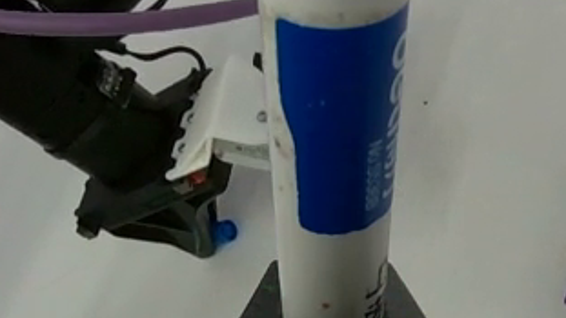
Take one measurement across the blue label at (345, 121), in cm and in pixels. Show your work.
Physical span ≈ 1.2 cm
Endpoints: (288, 121), (397, 121)
Span in the image = 397 − 288 = 109 px
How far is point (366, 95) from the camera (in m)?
0.070
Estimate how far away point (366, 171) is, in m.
0.078
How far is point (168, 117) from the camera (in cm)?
38.5
